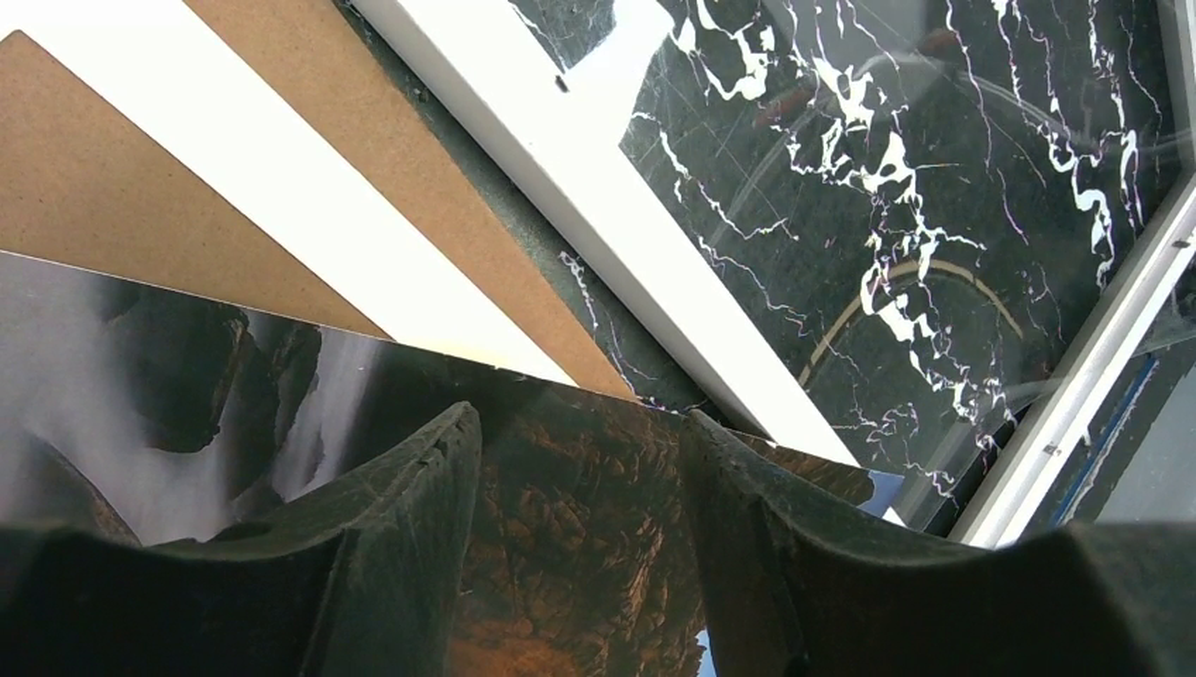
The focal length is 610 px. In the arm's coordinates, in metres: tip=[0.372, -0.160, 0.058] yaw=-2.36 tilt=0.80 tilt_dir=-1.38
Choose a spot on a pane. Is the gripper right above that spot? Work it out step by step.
Pane: at (903, 155)
Going straight down, the gripper lands at: (518, 380)
Gap right in the image ~ 0.175 m
Gap up in the image ~ 0.070 m
Image right, in the arm's axes = (cos(yaw), sin(yaw)) = (cos(-2.36), sin(-2.36)) = (-0.710, -0.704)
Image up, in the arm's axes = (-sin(yaw), cos(yaw)) = (0.704, -0.710)
Move = gap right * image right + gap up * image up = 0.175 * (-0.710, -0.704) + 0.070 * (0.704, -0.710) = (-0.075, -0.173) m
Target = tip + move = (0.372, -0.160) + (-0.075, -0.173) = (0.297, -0.333) m
Length of the move = sqrt((-0.075)**2 + (-0.173)**2) = 0.189 m
Lined up (within 0.02 m)? 0.189 >= 0.02, so no
